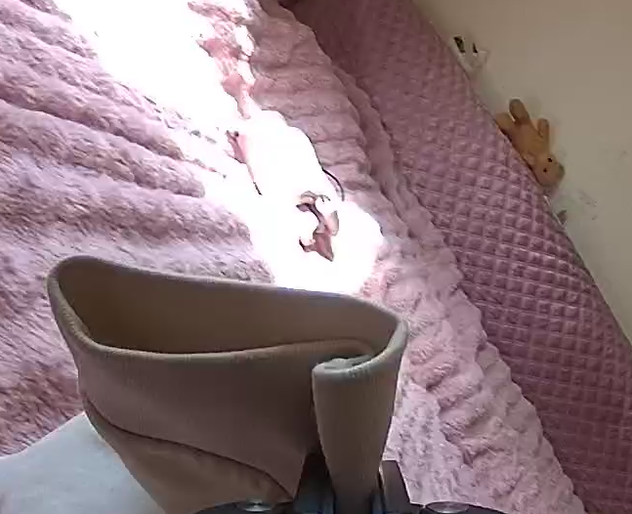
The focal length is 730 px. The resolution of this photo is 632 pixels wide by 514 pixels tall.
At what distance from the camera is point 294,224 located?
1.330m

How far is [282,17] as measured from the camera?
1739 mm

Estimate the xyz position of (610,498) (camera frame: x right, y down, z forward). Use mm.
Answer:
(870, 710, 1953)

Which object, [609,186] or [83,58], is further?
[609,186]

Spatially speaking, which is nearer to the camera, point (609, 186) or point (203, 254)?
point (203, 254)

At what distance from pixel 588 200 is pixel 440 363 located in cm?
96.6

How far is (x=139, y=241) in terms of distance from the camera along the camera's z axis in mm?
702

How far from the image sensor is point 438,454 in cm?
137.8

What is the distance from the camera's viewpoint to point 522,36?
89.95 inches

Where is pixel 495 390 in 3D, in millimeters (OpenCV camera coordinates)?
(464, 343, 1829)

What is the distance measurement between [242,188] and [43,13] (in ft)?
1.661

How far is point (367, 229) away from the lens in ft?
5.524

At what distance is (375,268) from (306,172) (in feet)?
1.160

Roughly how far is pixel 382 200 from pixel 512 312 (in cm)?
50.4

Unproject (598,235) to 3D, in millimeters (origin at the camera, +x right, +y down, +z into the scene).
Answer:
(910, -76, 2243)

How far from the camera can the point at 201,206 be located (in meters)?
0.913

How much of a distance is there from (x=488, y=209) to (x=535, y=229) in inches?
6.01

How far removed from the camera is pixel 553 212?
212.1 centimetres

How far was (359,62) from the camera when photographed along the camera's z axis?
2.105m

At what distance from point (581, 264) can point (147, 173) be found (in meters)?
1.631
